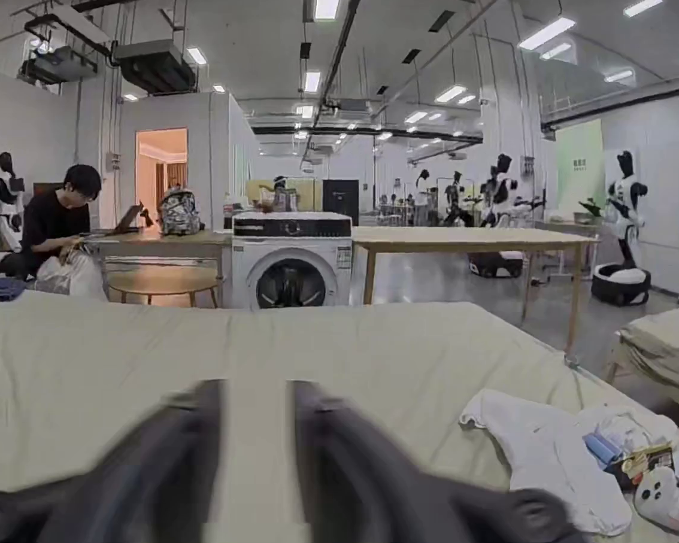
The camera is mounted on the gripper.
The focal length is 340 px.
[request] The surface at (24, 388) further away than the surface at (27, 316)? (Y/N)
[reply] N.
[request] i need the depth for the surface at (336, 114)
Roughly is fine.
[reply] From where the picture was taken, the surface at (336, 114) is about 8.5 meters away.
[request] Find the real distance, not the image one, between the surface at (169, 115) and the surface at (521, 426). Roughly is fine.
[reply] The straight-line distance between the surface at (169, 115) and the surface at (521, 426) is 7.3 meters.
[request] Nearer to camera: the surface at (204, 62), or the surface at (271, 231)?
[reply] In the depth comparison of the surface at (204, 62) and the surface at (271, 231), the closer one is the surface at (271, 231).
[request] What's the distance to the surface at (169, 115) from the camera position? Roughly is fine.
[reply] From where the picture was taken, the surface at (169, 115) is about 5.8 meters away.
[request] I'm wondering how far the surface at (24, 388) is from the surface at (271, 231). Roughly is fine.
[reply] The estimated distance from the surface at (24, 388) to the surface at (271, 231) is 1.3 meters.
